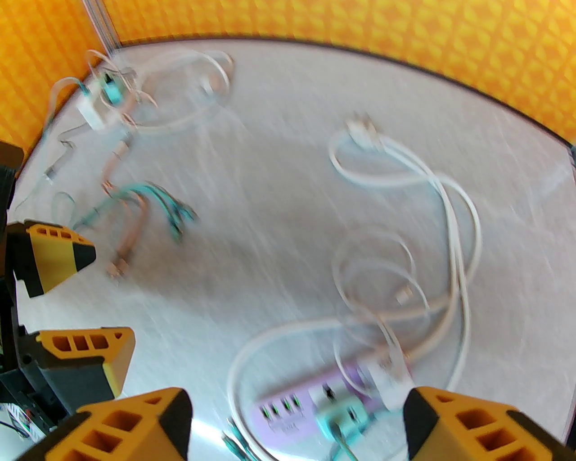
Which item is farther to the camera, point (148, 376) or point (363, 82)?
point (363, 82)

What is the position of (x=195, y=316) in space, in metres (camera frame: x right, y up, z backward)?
(-0.106, -0.076, -0.315)

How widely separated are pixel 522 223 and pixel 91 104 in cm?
67.9

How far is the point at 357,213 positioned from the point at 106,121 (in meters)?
0.43

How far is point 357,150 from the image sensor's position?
379 mm

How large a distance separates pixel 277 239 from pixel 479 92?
1.608ft

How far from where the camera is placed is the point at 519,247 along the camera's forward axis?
324 millimetres

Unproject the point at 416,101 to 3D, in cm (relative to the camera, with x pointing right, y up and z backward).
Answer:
(20.0, 23.5, -41.3)

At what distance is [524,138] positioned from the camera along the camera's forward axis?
1.278 feet

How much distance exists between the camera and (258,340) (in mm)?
304

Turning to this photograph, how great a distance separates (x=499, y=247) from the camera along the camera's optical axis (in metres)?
0.33

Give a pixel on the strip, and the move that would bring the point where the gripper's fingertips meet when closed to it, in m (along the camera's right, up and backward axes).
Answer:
[288, 412], offset (-0.005, -0.104, -0.161)

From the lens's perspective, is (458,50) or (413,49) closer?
(458,50)

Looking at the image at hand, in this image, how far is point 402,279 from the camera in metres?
0.32

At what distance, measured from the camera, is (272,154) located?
382 millimetres

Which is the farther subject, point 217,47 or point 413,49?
point 217,47

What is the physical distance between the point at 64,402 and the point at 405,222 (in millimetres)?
365

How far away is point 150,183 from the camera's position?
0.38 meters
